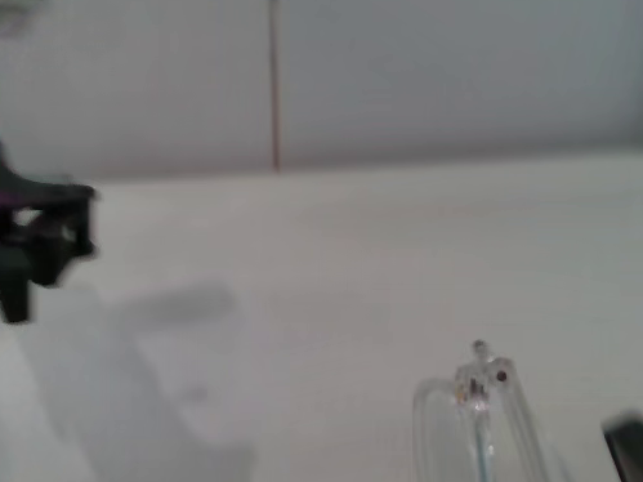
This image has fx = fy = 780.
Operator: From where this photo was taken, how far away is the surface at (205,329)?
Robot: approx. 526 mm
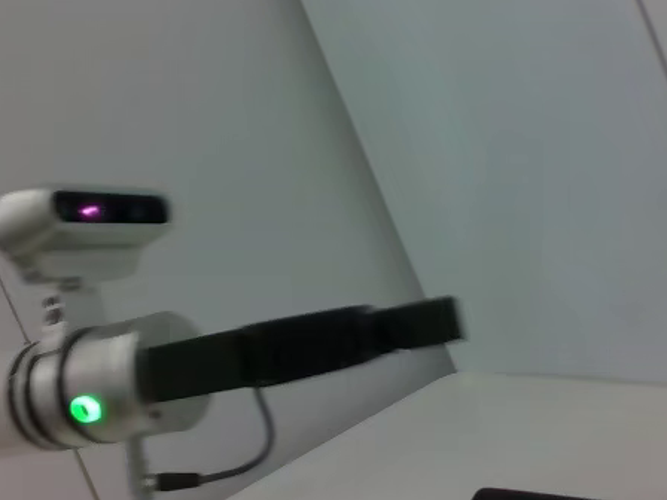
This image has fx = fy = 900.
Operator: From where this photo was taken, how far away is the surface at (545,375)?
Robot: approx. 792 mm
